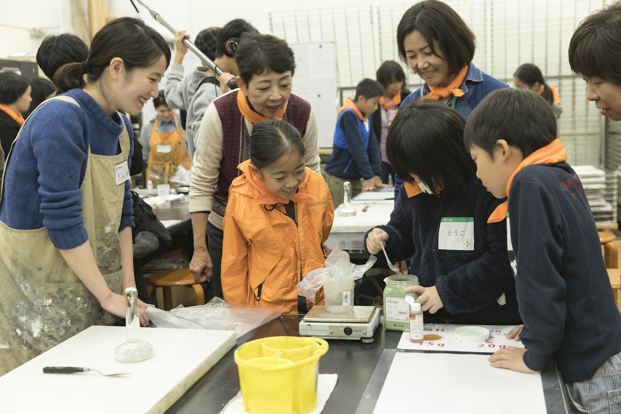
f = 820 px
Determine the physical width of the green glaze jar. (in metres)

The physical width of the green glaze jar comes out to 0.08 meters.

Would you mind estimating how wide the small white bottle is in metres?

The small white bottle is approximately 0.03 meters in width.

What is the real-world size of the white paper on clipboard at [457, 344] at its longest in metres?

The true length of the white paper on clipboard at [457, 344], not its pixel size, is 0.28 meters.

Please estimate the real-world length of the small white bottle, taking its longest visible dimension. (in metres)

At its longest, the small white bottle measures roughly 0.11 meters.

